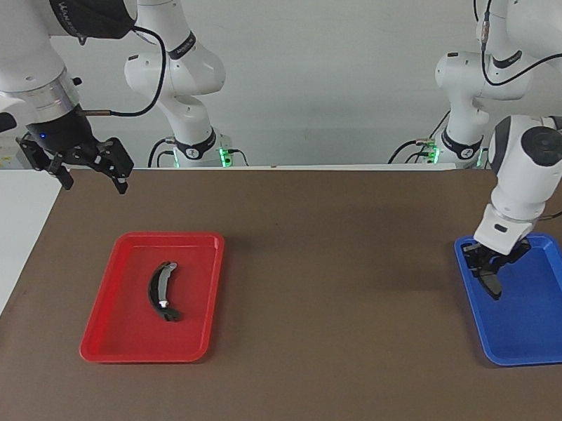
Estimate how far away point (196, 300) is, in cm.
98.9
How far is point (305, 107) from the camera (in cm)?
180.8
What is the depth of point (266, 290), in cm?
101.3
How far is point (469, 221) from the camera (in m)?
1.140
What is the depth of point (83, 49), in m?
1.556
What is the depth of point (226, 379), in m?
0.886
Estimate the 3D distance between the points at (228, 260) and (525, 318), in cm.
70.8
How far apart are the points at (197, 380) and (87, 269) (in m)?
0.410
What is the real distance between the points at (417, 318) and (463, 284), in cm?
14.3
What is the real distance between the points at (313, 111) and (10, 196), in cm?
112.6
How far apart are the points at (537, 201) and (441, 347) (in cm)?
39.6
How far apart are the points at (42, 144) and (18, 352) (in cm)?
54.7
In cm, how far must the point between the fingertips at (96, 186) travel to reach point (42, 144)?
13.2
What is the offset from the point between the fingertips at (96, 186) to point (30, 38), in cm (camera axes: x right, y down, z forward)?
5.1, -13.3, -23.0
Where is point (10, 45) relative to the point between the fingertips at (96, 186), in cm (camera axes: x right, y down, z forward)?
3.7, -11.9, -24.1
